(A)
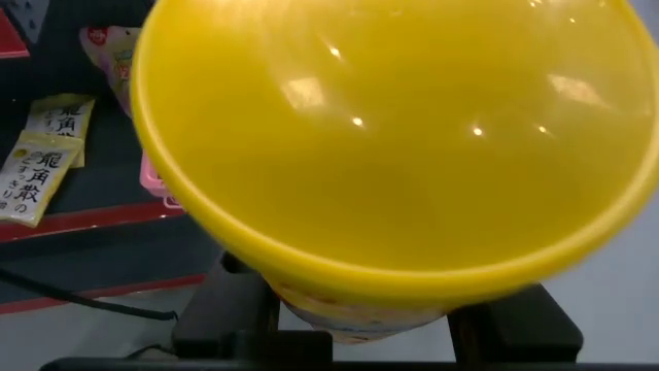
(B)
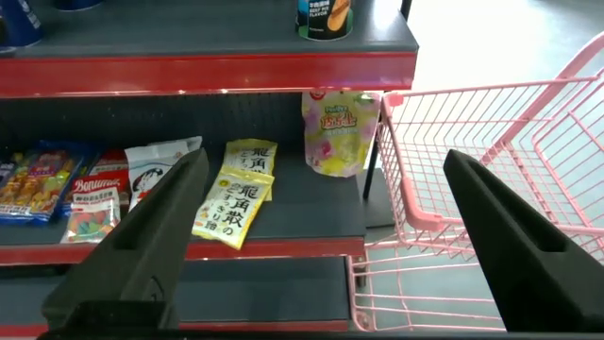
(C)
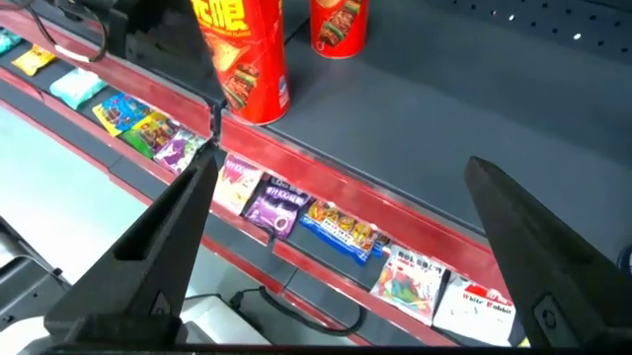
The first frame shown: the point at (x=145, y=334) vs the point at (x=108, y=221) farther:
The point at (x=145, y=334)
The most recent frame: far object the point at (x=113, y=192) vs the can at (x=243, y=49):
The point at (x=113, y=192)
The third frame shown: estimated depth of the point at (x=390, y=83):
366 millimeters
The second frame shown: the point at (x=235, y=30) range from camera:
361 millimeters
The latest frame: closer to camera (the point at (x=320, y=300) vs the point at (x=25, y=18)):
The point at (x=25, y=18)
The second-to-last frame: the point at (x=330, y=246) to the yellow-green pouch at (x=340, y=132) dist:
250 millimeters
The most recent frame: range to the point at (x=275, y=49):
266 millimeters
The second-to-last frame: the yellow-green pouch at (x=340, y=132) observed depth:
695 millimeters
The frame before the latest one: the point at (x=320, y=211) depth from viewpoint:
692 millimeters
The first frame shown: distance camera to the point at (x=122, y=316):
1037 millimeters
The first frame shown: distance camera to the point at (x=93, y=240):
1012 millimeters
